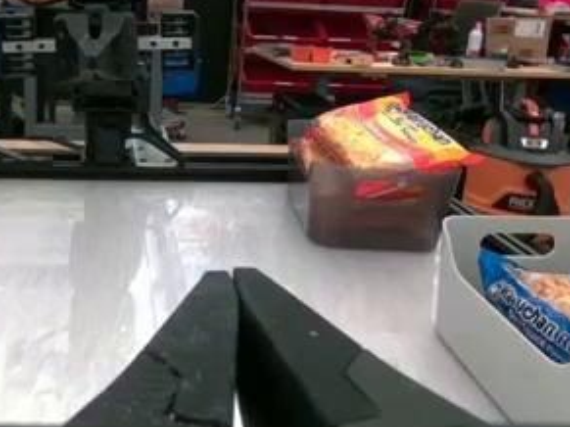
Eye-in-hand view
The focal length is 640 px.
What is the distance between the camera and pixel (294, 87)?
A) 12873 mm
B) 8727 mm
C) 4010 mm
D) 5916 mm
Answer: C
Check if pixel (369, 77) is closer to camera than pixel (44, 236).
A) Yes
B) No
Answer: B
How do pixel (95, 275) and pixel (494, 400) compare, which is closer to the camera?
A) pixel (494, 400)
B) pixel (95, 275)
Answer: A
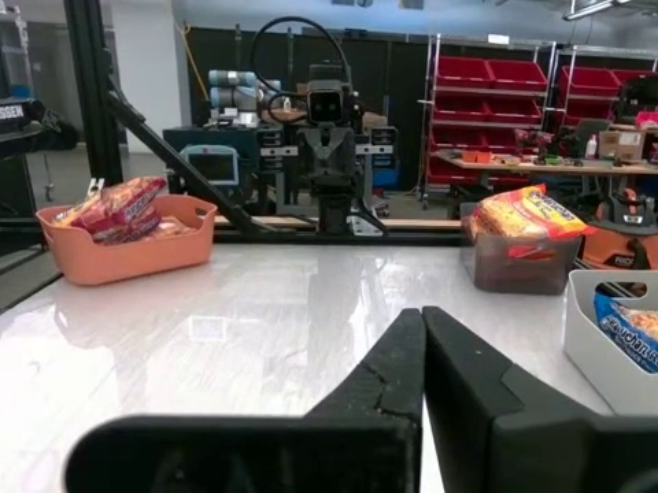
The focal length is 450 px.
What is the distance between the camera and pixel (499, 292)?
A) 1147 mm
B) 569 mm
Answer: B
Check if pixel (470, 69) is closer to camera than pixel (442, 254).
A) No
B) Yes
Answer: A
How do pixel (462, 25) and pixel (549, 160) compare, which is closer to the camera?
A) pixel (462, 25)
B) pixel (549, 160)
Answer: B
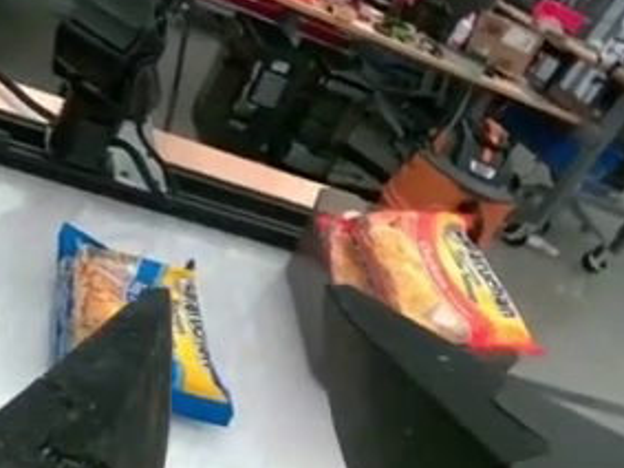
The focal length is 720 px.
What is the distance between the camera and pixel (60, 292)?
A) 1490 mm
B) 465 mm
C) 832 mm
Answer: B
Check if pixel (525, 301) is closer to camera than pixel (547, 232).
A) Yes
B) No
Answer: A
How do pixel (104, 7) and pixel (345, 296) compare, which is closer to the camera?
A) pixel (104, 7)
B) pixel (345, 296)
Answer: B
